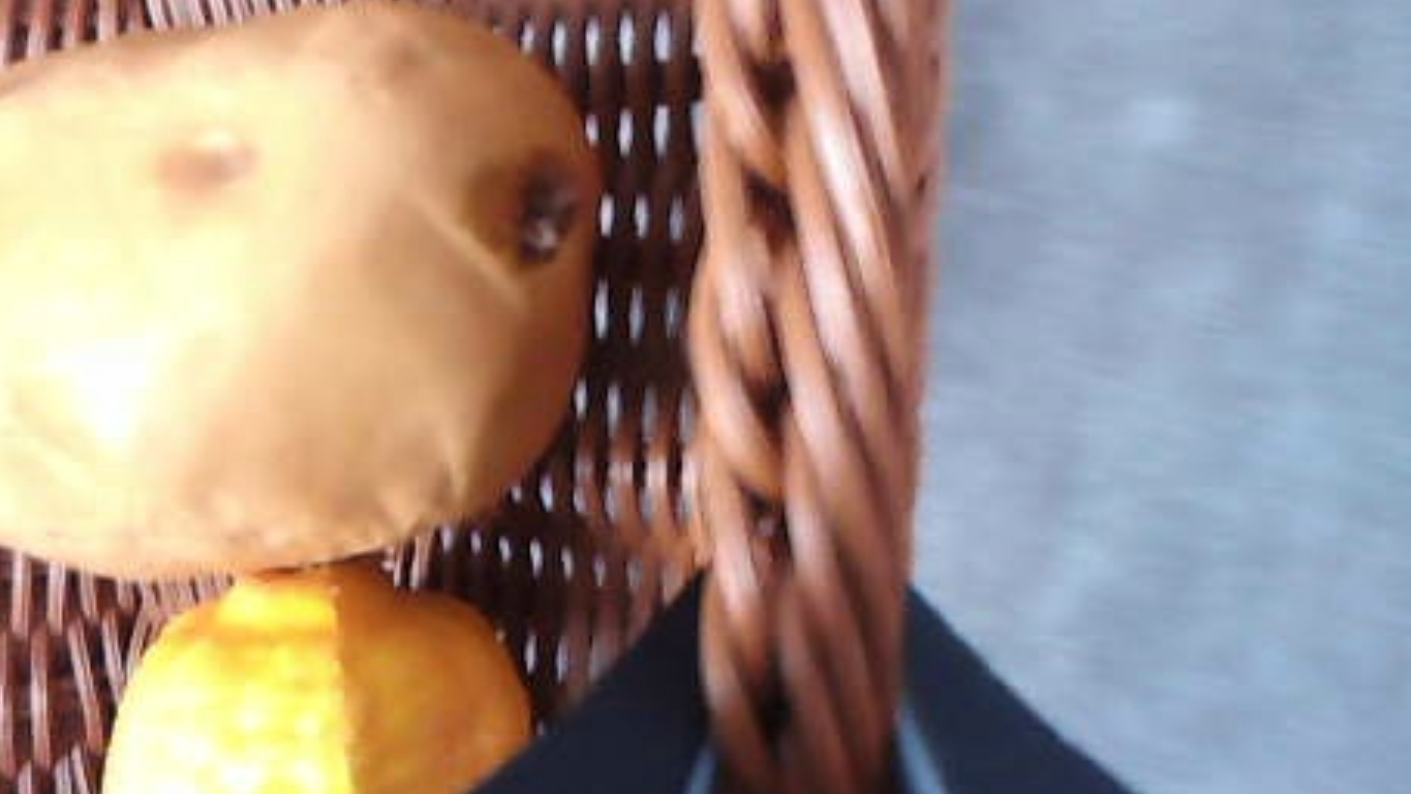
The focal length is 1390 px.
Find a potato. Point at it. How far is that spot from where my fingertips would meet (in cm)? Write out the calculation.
Where the fingertips would meet: pixel (814, 578), depth ≈ 13.4 cm
Potato: pixel (209, 299), depth ≈ 13.2 cm
Forward = object depth - fingertip depth = 13.2 - 13.4 = -0.2 cm
Right of the fingertips ≈ -5.7 cm
Down from the fingertips ≈ -2.7 cm
Straight-line distance = √(forward² + right² + down²) = √((-0.2)² + (-5.7)² + (-2.7)²) = 6.3 cm
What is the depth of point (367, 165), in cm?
13.7
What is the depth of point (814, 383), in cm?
9.4
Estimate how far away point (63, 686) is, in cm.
23.1
